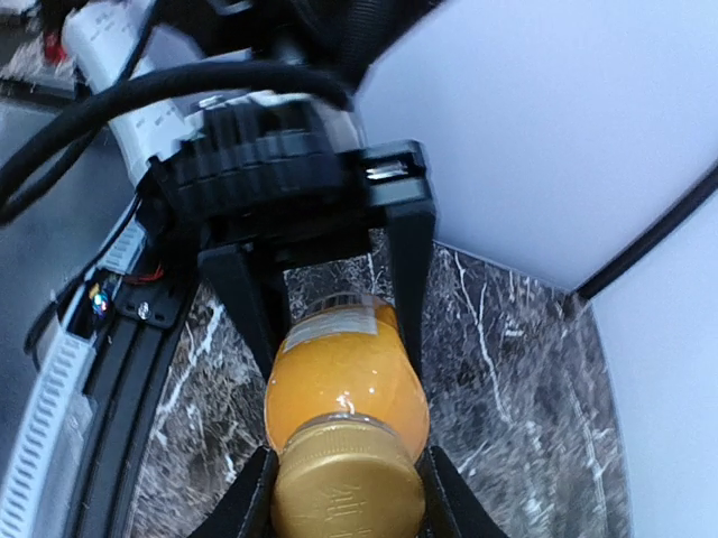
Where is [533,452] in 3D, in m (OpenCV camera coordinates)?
(0.251, 0.247, 0.440)

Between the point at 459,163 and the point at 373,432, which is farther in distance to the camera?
the point at 459,163

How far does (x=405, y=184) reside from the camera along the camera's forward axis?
0.15 metres

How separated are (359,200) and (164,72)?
3.61 inches

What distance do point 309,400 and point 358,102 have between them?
44.8 cm

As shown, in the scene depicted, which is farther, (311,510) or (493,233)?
(493,233)

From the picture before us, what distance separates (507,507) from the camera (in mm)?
382

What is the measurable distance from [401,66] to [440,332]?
1.145 ft

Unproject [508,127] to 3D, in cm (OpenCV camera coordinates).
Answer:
(22.3, -19.9, 47.9)

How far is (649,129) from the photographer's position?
43.6cm

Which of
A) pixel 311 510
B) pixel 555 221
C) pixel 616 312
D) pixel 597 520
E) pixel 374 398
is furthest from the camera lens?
pixel 616 312

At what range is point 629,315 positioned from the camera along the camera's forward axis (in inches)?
24.04

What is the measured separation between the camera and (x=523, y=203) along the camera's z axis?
1.903ft

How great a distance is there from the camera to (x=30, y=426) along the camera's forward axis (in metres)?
0.26

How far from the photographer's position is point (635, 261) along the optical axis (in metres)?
0.62

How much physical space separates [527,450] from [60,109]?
2.901ft

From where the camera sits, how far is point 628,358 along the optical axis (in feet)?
1.90

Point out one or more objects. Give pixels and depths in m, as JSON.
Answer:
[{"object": "bottle", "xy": [347, 376], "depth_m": 0.112}, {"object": "cap", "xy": [348, 489], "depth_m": 0.075}]
